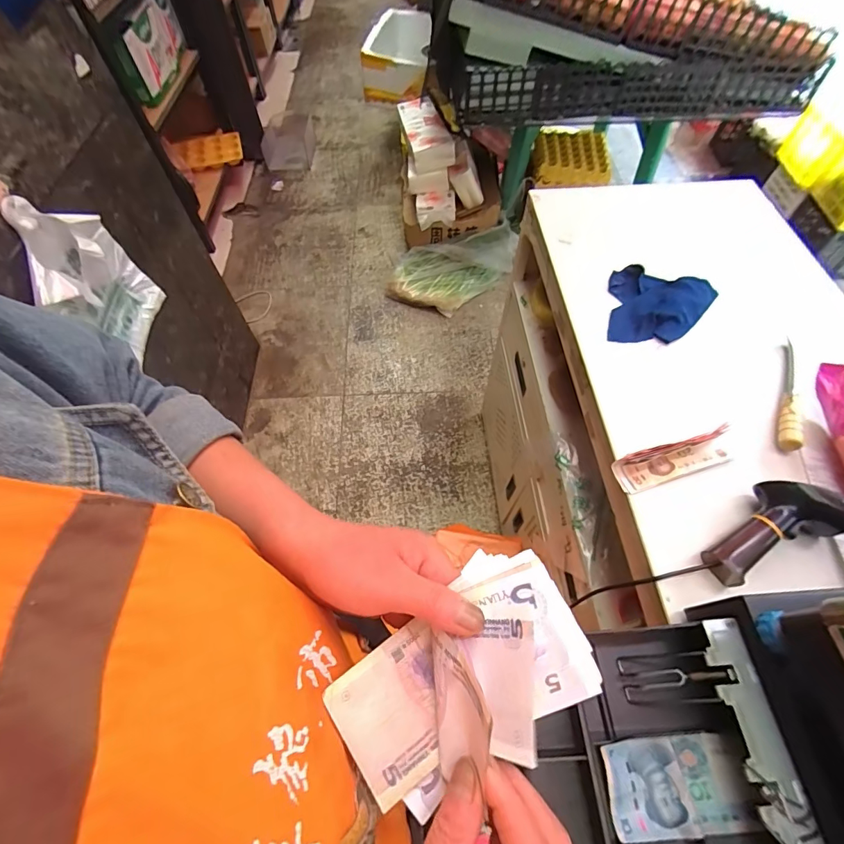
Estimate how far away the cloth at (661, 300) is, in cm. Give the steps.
Edge pixels: (608, 292), (717, 292)
True size ≈ 17.4 cm
Size in pixels = 717 − 608 = 109 px
Focal length ≈ 420 px
Depth = focal length × true size ÷ size in pixels = 420 × 17.4 ÷ 109 = 67.0 cm
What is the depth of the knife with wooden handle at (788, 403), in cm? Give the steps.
Edge pixels: (789, 340), (789, 453)
True size ≈ 15.6 cm
Size in pixels = 453 − 340 = 113 px
Depth = focal length × true size ÷ size in pixels = 420 × 15.6 ÷ 113 = 58.0 cm
